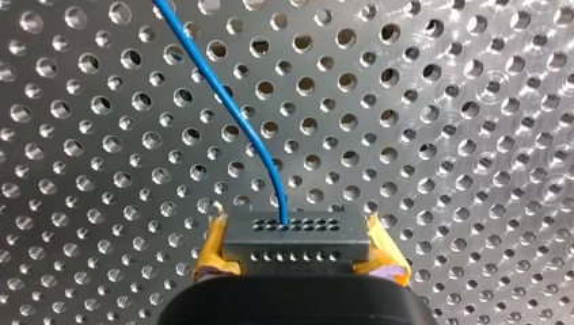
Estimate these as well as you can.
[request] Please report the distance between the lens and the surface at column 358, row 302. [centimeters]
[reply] about 7.7 cm
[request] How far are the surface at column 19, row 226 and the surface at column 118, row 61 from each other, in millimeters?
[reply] about 113 mm
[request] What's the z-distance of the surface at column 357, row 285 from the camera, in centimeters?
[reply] about 8.1 cm
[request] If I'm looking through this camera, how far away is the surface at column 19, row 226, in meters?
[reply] about 0.227 m
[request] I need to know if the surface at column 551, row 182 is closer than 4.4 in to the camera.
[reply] no
